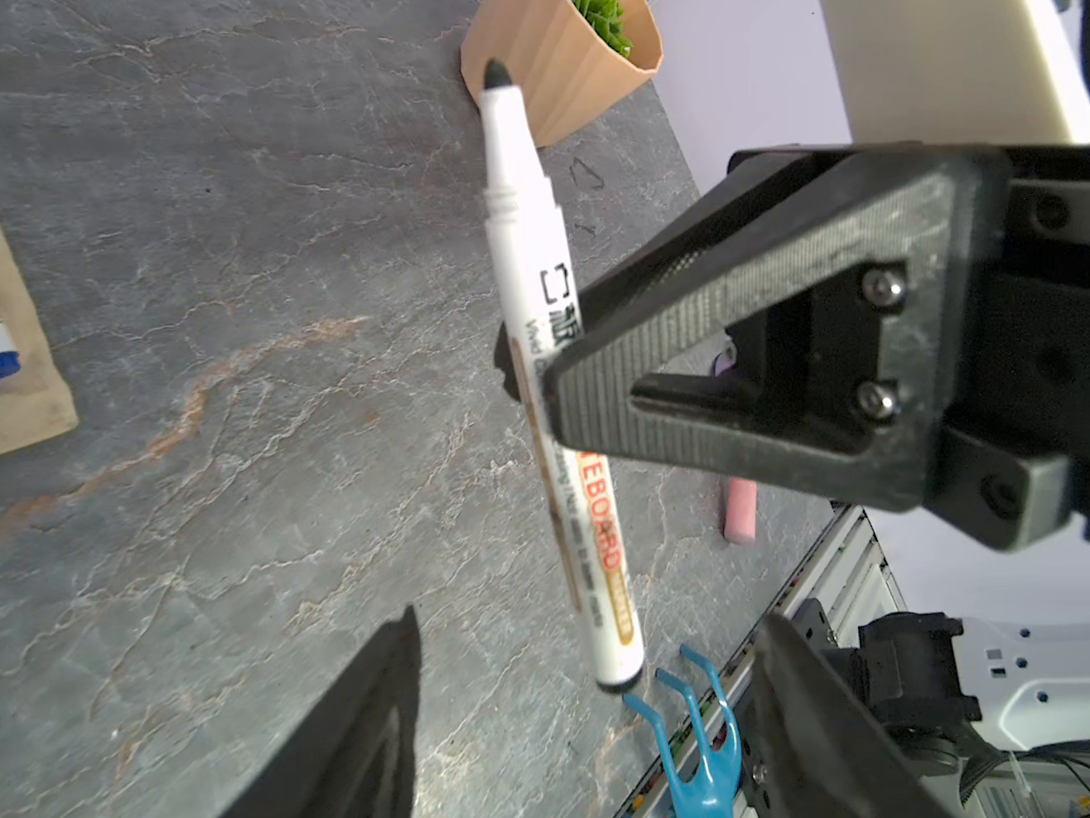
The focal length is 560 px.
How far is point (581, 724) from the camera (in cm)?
32.5
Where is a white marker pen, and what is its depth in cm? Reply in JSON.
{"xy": [528, 244], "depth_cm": 9.5}
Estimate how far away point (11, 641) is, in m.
0.19
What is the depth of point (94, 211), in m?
0.25
